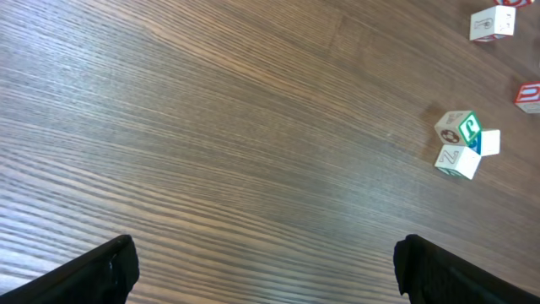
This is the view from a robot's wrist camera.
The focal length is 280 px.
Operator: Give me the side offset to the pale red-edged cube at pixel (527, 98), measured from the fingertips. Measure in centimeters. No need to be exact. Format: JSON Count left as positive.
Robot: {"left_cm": -34}
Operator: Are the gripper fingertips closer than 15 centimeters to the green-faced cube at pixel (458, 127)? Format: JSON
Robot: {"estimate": false}
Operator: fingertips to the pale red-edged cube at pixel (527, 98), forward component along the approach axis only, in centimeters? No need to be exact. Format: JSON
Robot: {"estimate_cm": 28}
